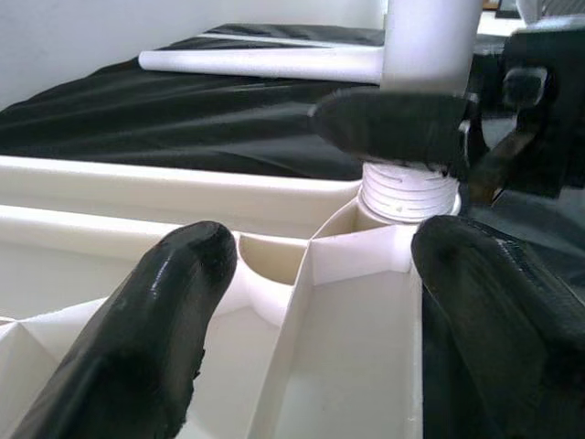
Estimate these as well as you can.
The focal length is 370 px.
Q1. What's the range from the camera to the surface at [65, 177]? Use a full sentence.
A1. The picture puts the surface at [65, 177] at a depth of 24.0 centimeters.

Q2. In three-dimensional space, how far apart are the leg at [429, 42] and the surface at [547, 120]? Use a full sentence.
A2. The estimated distance from the surface at [547, 120] to the leg at [429, 42] is 4.9 centimeters.

Q3. What is the direct line distance between the surface at [459, 175] and the surface at [65, 177]? Use a full sentence.
A3. The Euclidean distance from the surface at [459, 175] to the surface at [65, 177] measures 23.5 centimeters.

Q4. Work out whether the surface at [333, 282] or the surface at [362, 375] is the more distant one. Use a full sentence.
A4. Of the surface at [333, 282] and the surface at [362, 375], the one farther from the camera is the surface at [333, 282].

Q5. Tell me: the surface at [122, 185] or the surface at [335, 418], which is nearer the camera? Use a full sentence.
A5. Of the surface at [122, 185] and the surface at [335, 418], the shallower in depth is the surface at [335, 418].

